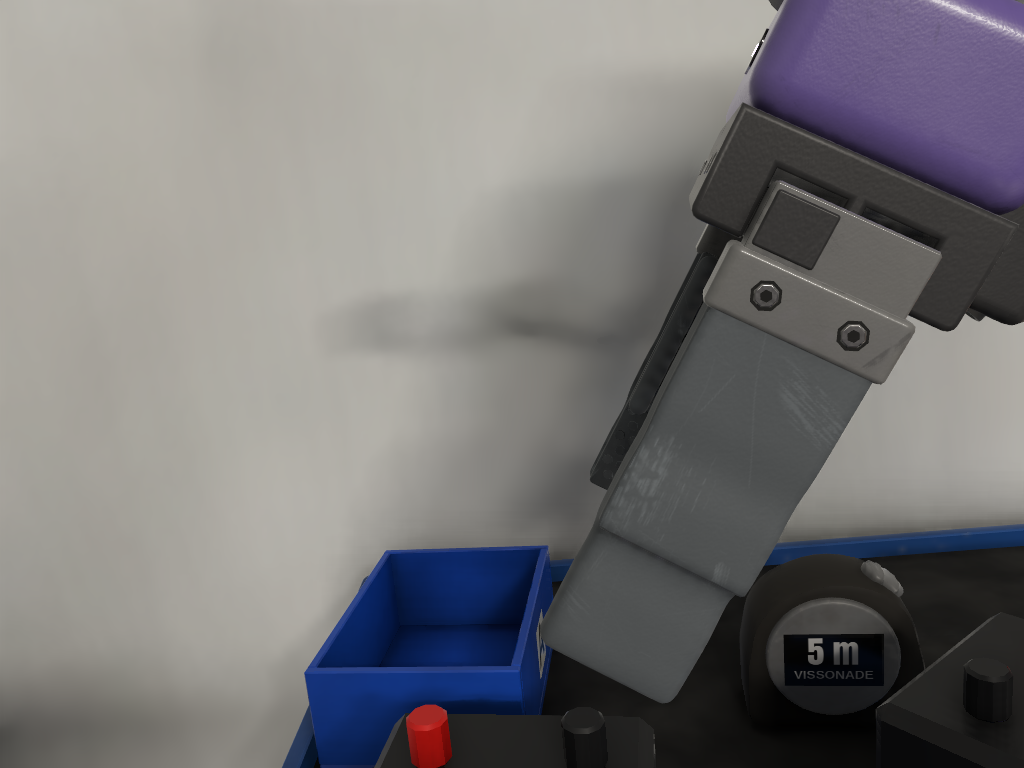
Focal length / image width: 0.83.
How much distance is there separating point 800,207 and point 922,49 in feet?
0.10

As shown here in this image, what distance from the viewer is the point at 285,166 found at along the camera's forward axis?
1.635 feet

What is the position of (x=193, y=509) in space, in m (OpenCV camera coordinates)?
(-0.205, 0.081, 0.548)

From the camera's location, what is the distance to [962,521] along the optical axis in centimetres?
53.7

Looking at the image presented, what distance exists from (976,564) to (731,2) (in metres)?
0.35

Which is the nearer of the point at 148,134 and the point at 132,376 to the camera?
the point at 148,134

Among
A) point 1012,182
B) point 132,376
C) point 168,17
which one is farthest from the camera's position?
point 132,376

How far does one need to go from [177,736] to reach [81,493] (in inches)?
7.17

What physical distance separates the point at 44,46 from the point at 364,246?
0.21 m

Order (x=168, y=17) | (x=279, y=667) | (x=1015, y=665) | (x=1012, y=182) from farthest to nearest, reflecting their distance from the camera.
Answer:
(x=279, y=667), (x=168, y=17), (x=1015, y=665), (x=1012, y=182)

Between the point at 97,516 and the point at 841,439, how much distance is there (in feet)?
1.56

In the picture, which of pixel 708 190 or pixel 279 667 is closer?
pixel 708 190

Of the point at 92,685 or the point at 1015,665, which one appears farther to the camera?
the point at 92,685

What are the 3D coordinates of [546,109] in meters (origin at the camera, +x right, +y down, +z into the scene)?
(0.020, -0.157, 0.488)

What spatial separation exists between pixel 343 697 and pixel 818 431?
27.1 cm

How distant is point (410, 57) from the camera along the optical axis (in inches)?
19.02

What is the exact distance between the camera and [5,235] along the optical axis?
511 mm

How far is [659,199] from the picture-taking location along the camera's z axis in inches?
19.58

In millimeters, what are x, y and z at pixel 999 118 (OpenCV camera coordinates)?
(76, -41, 133)

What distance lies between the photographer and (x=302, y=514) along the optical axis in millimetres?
547

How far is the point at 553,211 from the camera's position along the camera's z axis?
19.70 inches

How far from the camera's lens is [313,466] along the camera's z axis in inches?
21.24

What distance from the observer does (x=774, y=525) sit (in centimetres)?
14.7
